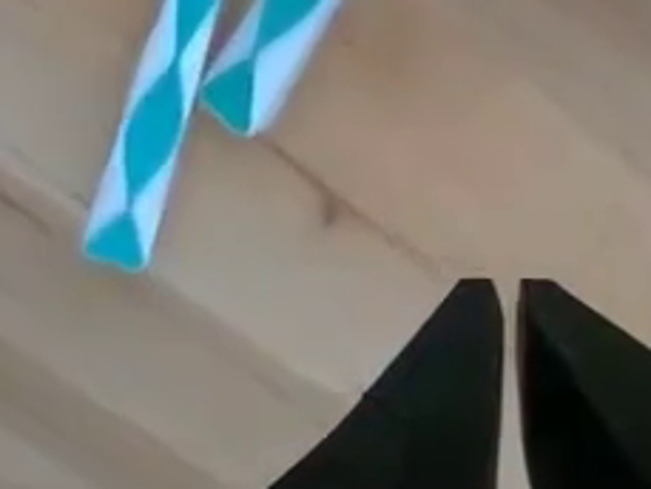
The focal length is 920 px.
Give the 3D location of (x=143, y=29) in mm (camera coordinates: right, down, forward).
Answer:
(-38, -46, 202)

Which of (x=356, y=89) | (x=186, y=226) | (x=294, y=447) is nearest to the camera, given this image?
(x=356, y=89)

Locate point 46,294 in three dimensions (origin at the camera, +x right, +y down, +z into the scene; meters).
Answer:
(-0.069, 0.012, 0.245)

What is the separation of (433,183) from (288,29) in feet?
0.156

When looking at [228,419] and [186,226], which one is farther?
[228,419]

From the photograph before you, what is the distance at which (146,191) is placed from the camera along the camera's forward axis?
0.676ft

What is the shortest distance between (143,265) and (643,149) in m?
0.121

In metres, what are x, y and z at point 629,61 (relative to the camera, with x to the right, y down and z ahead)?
(0.060, -0.036, 0.178)

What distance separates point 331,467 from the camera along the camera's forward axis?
66 mm

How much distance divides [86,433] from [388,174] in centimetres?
11.9

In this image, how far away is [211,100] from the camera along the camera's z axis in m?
0.194

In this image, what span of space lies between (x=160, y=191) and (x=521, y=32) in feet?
0.278

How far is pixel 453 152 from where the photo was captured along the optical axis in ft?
0.647

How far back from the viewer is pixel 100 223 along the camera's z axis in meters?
0.216

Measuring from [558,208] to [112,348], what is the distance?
121 millimetres

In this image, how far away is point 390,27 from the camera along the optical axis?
188mm

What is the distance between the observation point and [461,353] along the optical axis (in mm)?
85

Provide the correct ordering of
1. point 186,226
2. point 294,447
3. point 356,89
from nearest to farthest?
point 356,89
point 186,226
point 294,447

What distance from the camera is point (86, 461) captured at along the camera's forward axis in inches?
10.67

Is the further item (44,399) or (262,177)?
(44,399)

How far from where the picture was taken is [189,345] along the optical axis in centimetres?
24.2

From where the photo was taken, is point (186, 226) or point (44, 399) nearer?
point (186, 226)

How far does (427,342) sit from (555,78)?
0.111 m
